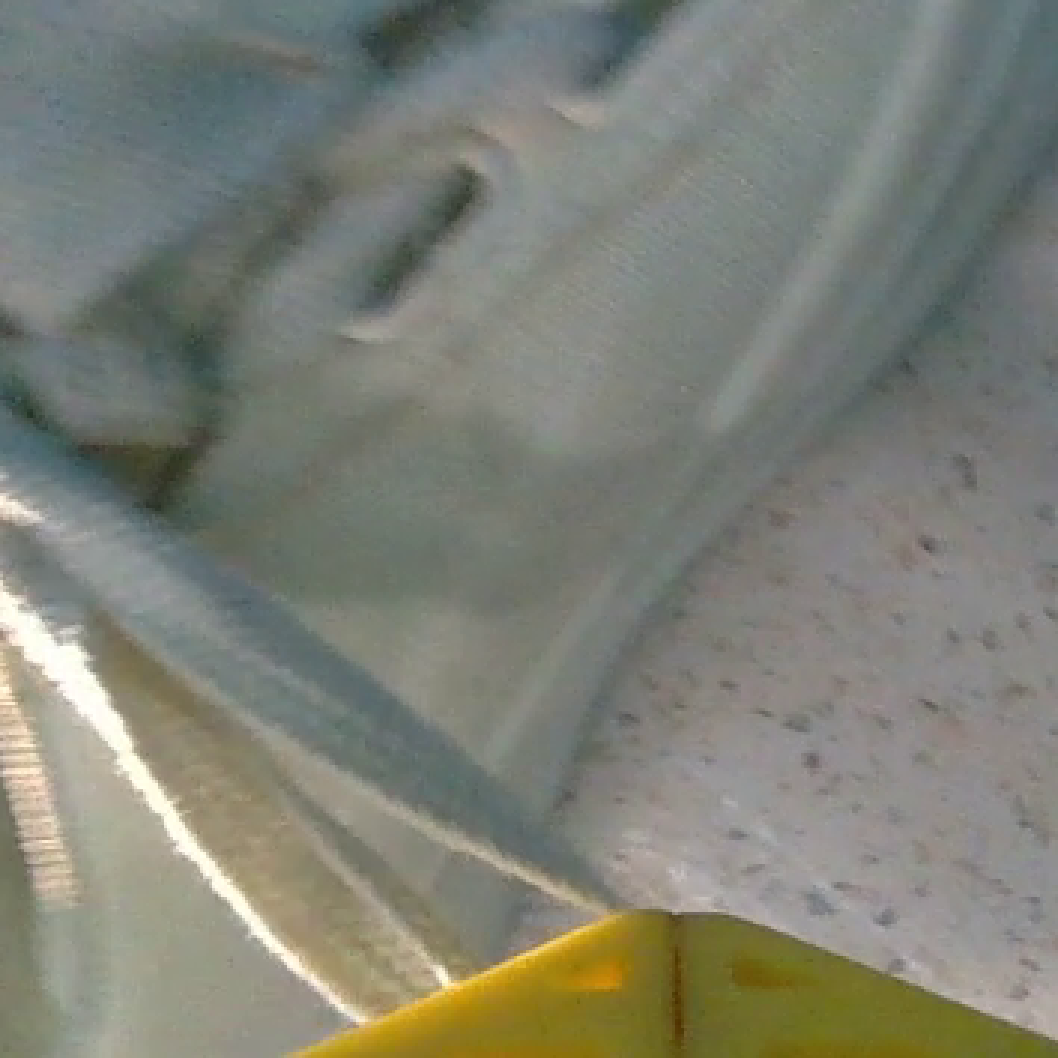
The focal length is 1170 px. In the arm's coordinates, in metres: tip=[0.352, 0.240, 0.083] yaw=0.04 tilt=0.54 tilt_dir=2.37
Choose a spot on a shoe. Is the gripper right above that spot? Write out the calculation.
Shoe: pixel (363, 219)
Spot straight below the gripper: (884, 747)
Gap right in the picture ≈ -0.038 m
Gap up in the picture ≈ 0.065 m
Picture right, in the arm's axes = (cos(yaw), sin(yaw)) = (cos(0.04), sin(0.04)) = (0.999, 0.040)
Picture up, in the arm's axes = (-sin(yaw), cos(yaw)) = (-0.040, 0.999)
Move = gap right × picture right + gap up × picture up = -0.038 × (0.999, 0.040) + 0.065 × (-0.040, 0.999) = (-0.041, 0.063) m
Goal = tip + move = (0.352, 0.240) + (-0.041, 0.063) = (0.311, 0.303) m
Length of the move = √((-0.041)² + 0.063²) = 0.075 m
Lined up (within 0.02 m)? 0.075 ≥ 0.02, so no
